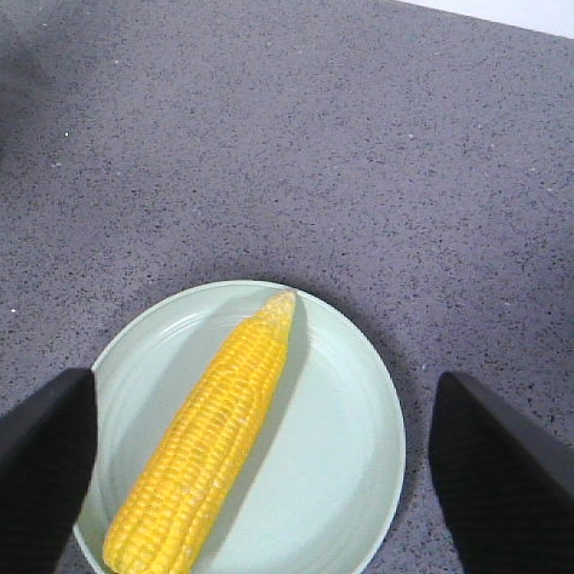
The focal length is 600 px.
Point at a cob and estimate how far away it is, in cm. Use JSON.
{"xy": [162, 524], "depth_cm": 30.4}
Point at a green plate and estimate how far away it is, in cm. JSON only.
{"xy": [310, 506], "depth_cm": 34.4}
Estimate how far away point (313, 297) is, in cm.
38.3
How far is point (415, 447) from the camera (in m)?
0.360
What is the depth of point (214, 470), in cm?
32.0
